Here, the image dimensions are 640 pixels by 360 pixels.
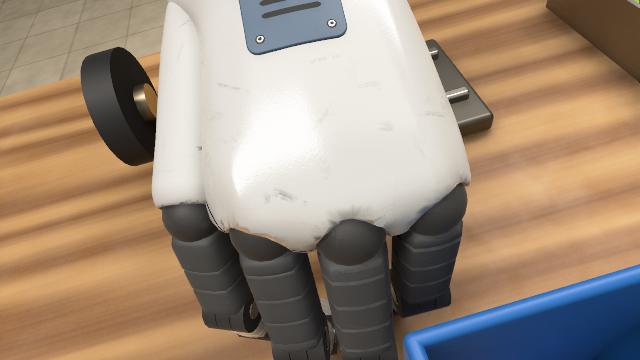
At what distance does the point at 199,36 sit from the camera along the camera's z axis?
14.5 centimetres

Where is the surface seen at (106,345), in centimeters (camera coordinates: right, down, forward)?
(-14.4, 11.1, 26.9)

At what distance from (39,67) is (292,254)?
266.7 cm

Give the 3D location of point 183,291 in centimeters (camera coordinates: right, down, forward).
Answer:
(-9.7, 7.9, 28.4)

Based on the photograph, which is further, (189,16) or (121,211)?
(121,211)

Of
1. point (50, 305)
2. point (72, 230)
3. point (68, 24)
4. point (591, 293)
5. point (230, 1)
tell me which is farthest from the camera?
point (68, 24)

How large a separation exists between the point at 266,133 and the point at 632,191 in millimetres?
274

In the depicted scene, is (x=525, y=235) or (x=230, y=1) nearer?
(x=230, y=1)

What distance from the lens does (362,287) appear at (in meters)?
0.135

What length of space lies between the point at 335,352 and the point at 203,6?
16.8 cm

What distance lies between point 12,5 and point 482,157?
362.5 centimetres

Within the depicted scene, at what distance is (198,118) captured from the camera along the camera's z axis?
14.0 cm

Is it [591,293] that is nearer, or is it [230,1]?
[591,293]

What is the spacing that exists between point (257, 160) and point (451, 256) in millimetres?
79

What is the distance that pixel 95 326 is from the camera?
27.9 centimetres

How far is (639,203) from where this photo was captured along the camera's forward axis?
0.875ft

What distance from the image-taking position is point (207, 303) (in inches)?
6.30

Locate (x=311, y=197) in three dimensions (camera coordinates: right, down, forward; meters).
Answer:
(-0.003, 0.005, 0.121)

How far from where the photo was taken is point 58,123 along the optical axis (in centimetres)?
43.6

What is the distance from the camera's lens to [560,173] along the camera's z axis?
291 millimetres

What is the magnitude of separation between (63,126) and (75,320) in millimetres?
238

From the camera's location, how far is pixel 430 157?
0.400 ft

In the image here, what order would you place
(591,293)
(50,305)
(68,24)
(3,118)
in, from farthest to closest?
(68,24) > (3,118) > (50,305) > (591,293)
